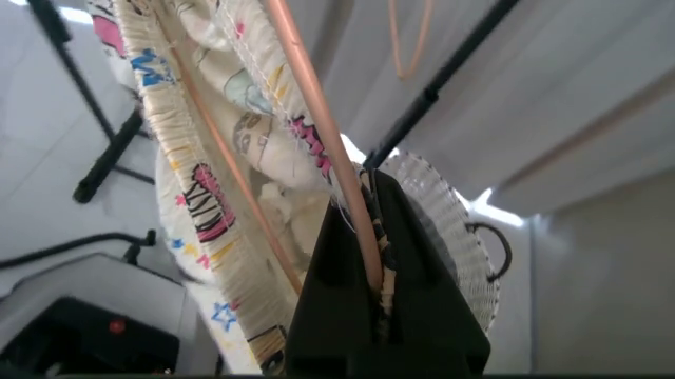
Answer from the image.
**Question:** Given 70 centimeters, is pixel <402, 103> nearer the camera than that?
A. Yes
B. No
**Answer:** B

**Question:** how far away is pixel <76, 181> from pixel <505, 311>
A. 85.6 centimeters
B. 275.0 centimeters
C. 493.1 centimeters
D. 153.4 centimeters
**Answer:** D

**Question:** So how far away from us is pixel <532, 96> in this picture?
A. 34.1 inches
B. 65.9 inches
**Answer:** A

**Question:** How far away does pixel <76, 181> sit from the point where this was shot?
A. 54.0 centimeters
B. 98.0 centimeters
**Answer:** B

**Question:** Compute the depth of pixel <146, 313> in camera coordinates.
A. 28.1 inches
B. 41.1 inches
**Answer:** A

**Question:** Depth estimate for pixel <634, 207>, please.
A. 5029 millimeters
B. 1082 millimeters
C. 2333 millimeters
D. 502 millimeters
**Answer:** B

